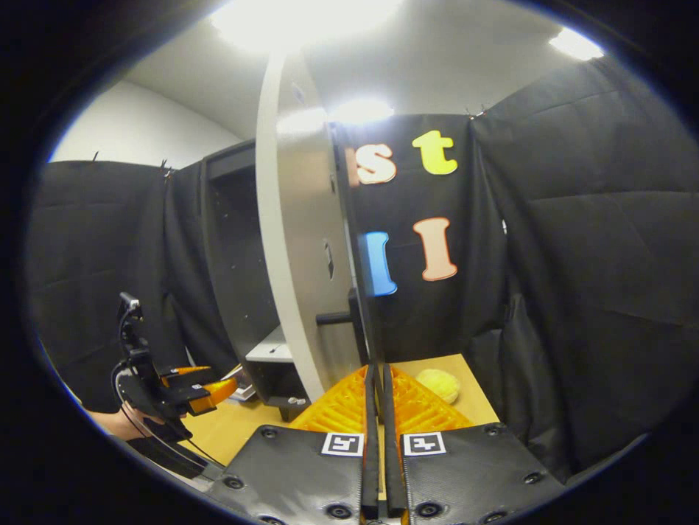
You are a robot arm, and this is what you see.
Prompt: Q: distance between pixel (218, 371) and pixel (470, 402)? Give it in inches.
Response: roughly 47.0 in

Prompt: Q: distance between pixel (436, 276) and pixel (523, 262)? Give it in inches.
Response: roughly 15.9 in

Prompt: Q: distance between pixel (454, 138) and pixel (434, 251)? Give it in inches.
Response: roughly 26.6 in

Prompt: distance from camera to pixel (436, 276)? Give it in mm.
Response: roughly 1025 mm

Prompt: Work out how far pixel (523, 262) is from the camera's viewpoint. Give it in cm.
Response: roughly 76.9 cm

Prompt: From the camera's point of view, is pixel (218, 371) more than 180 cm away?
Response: no

